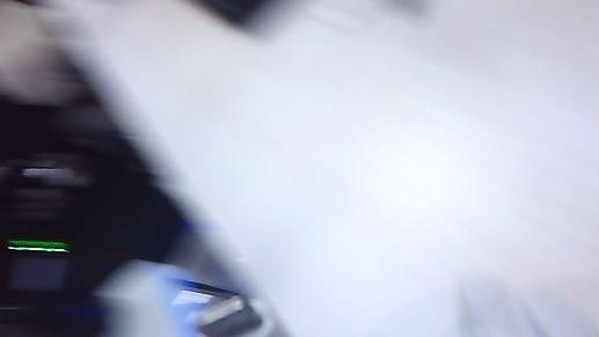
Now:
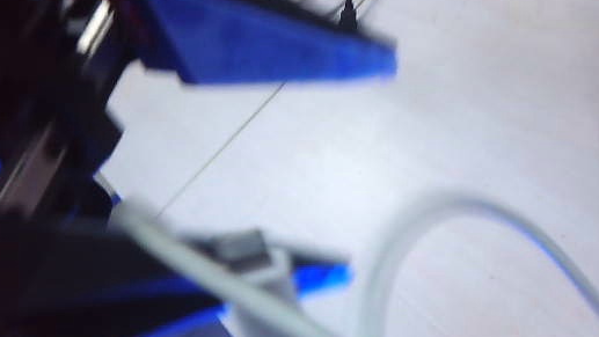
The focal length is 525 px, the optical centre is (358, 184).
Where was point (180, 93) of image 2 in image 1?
[236, 86]
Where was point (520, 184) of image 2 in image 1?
[580, 127]
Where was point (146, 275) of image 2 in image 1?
moved
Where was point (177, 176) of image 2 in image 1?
[229, 161]
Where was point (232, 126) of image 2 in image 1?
[281, 109]
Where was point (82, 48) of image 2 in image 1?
out of view
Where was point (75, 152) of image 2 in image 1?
moved
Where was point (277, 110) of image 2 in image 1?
[324, 88]
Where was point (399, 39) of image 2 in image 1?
[446, 2]
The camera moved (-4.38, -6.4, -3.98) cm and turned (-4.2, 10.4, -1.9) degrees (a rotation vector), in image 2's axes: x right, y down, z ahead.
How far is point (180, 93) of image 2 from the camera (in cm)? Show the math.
Match in image 1: (236, 86)
Lens distortion: small
Without the rotation = (236, 86) rotated by (4.2, -10.4, 1.9) degrees = (131, 32)
Parallax in y = 32 - 93 = -61 px
Pixels from centre = 32 - 184 = -152 px
Depth = (focal length × move down - pixels from centre × move ahead) / parallax = (525 × (-6.4) - (-152) × (-3.98)) / (-61) = (-3360 - 604.96) / (-61) = -3964.96 / (-61) = 65.0 cm
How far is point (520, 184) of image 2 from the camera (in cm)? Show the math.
Match in image 1: (580, 127)
Lens distortion: small
Without the rotation = (580, 127) rotated by (4.2, -10.4, 1.9) degrees = (478, 98)
Parallax in y = 98 - 184 = -86 px
Pixels from centre = 98 - 184 = -86 px
Depth = (focal length × move down - pixels from centre × move ahead) / parallax = (525 × (-6.4) - (-86) × (-3.98)) / (-86) = (-3360 - 342.28) / (-86) = -3702.28 / (-86) = 43.0 cm
